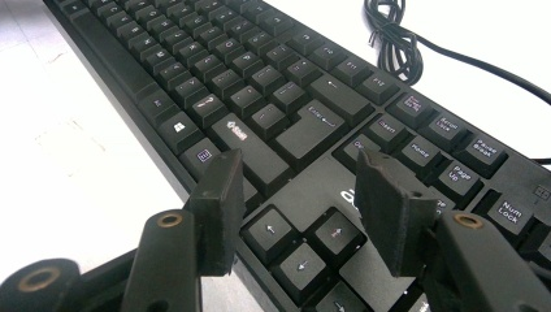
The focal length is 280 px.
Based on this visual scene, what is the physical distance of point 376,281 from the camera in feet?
0.348

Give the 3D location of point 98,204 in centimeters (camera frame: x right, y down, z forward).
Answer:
(-9.1, 2.5, 14.5)

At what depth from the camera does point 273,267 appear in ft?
0.357

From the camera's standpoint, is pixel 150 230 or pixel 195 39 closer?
pixel 150 230

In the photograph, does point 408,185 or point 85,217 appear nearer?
point 408,185

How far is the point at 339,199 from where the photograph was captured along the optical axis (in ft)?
0.407

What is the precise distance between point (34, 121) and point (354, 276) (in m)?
0.208

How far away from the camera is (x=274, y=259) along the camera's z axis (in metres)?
0.112

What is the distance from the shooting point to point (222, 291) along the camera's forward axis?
120 mm

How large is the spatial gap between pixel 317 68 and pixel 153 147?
4.02 inches

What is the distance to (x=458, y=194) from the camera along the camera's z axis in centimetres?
11.8

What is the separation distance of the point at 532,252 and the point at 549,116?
0.111 meters

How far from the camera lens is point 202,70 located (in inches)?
6.60

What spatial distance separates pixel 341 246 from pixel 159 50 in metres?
0.163

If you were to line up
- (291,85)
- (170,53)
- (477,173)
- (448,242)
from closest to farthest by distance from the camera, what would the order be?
1. (448,242)
2. (477,173)
3. (291,85)
4. (170,53)

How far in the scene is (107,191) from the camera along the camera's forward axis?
149 mm

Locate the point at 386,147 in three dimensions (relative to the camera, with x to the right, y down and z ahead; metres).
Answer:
(0.053, -0.004, 0.134)
